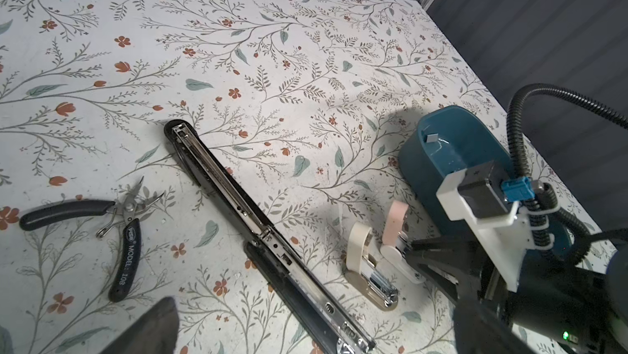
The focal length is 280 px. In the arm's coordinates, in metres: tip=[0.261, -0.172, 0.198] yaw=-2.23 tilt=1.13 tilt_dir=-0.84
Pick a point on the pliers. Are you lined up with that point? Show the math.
Pliers: pixel (122, 212)
Where the gripper would land if it went straight down: (234, 348)
Error right in the picture ≈ -0.114 m
Error up in the picture ≈ 0.093 m
Picture right, in the arm's axes = (cos(yaw), sin(yaw)) = (cos(-2.23), sin(-2.23)) = (-0.612, -0.790)
Picture up, in the arm's axes = (-sin(yaw), cos(yaw)) = (0.790, -0.612)
Move = error right × picture right + error up × picture up = -0.114 × (-0.612, -0.790) + 0.093 × (0.790, -0.612) = (0.143, 0.033) m
Goal = tip + move = (0.261, -0.172) + (0.143, 0.033) = (0.404, -0.139) m
Distance to move = √(0.143² + 0.033²) = 0.147 m
Lined up (within 0.02 m)? 0.147 ≥ 0.02, so no
